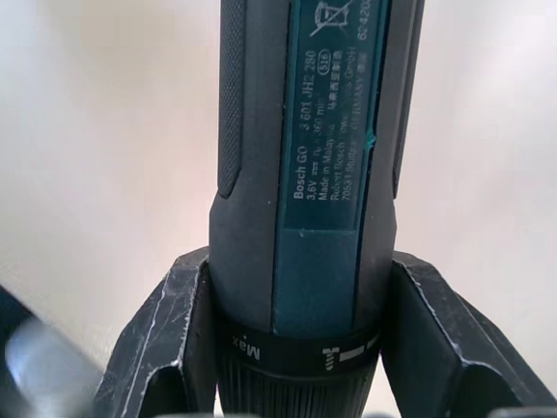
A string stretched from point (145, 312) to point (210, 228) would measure 1.9 centimetres.
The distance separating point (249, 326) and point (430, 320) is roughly 3.2 centimetres.
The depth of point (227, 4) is 6.3 centimetres.
